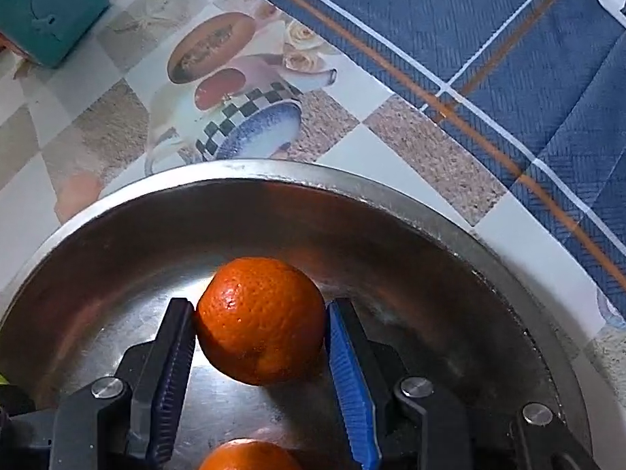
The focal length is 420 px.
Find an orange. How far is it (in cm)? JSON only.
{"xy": [259, 319], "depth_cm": 11.1}
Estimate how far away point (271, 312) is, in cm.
11.1
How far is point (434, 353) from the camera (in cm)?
12.1
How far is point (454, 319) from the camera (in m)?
0.113
